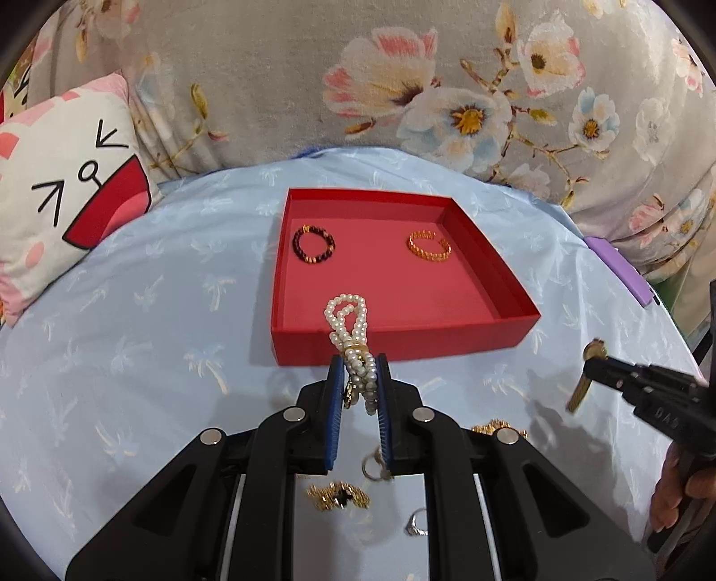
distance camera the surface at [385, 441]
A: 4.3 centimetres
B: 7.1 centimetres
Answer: B
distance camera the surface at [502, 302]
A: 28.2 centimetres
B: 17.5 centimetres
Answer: A
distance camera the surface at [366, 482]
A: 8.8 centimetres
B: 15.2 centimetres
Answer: B
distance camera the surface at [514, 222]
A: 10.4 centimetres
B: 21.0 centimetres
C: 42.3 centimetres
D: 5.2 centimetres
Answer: C
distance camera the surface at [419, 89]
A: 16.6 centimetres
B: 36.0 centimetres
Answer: B
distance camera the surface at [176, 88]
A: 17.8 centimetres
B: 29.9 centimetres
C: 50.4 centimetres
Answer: B
